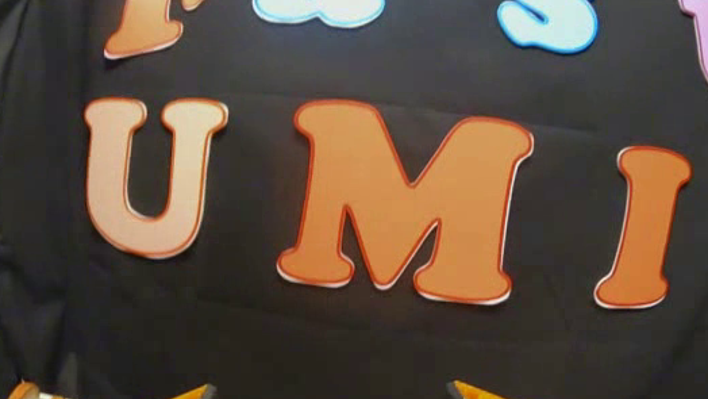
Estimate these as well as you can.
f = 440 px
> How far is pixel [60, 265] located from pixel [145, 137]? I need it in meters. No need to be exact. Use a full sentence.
The real-world distance between pixel [60, 265] and pixel [145, 137] is approximately 0.39 meters.
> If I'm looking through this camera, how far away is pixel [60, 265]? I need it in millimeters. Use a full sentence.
The range from the camera to pixel [60, 265] is 795 millimeters.
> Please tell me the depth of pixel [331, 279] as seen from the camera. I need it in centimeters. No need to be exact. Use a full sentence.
Pixel [331, 279] lies at roughly 70 centimeters from the camera.
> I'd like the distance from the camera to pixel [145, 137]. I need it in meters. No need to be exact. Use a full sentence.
The distance from the camera to pixel [145, 137] is 0.74 meters.
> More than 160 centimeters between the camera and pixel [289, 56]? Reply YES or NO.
NO.
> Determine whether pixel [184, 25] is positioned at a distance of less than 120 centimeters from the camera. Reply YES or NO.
YES.
